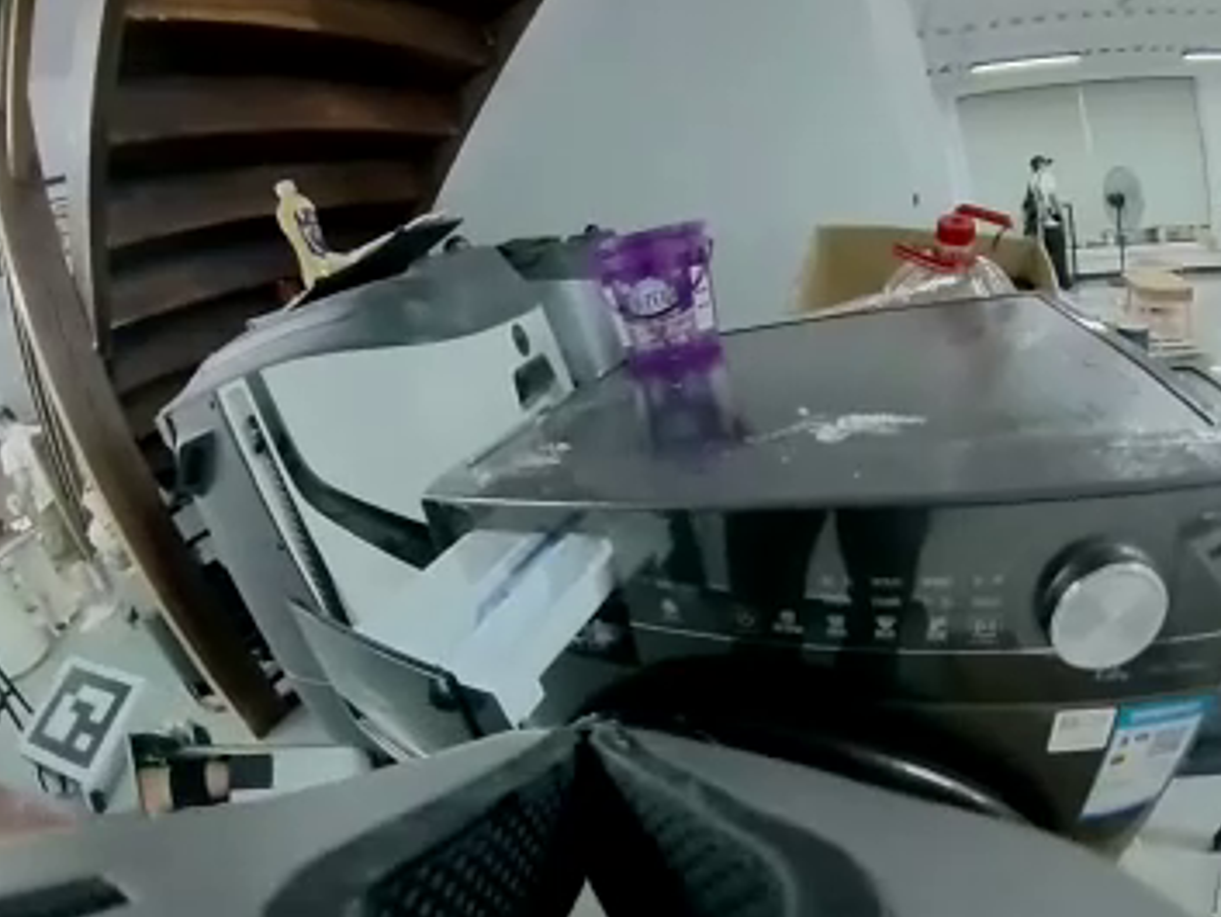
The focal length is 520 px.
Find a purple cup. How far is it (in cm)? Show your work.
Location: (655, 275)
Endpoints: (611, 300), (711, 296)
Apparent size = √((711 - 611)² + (300 - 296)²) = 100 px
Physical size ≈ 13.2 cm
Depth = focal length × physical size / apparent size = 520 × 13.2 / 100 = 68.6 cm
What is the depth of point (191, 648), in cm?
133.3
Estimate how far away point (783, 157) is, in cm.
135.4
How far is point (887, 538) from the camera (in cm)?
24.9
